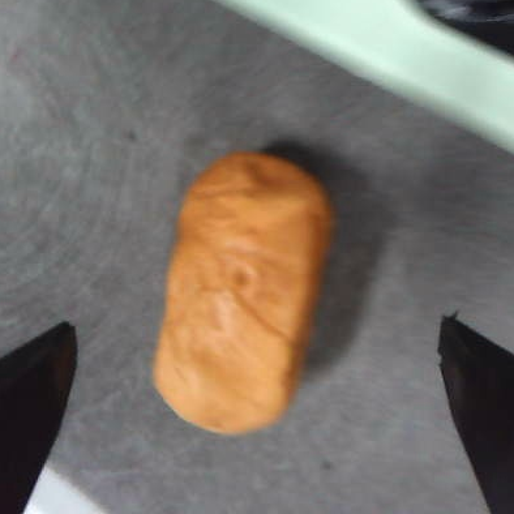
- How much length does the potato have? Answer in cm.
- approx. 9.0 cm
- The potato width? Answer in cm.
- approx. 4.9 cm
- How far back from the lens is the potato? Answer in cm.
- approx. 18.0 cm
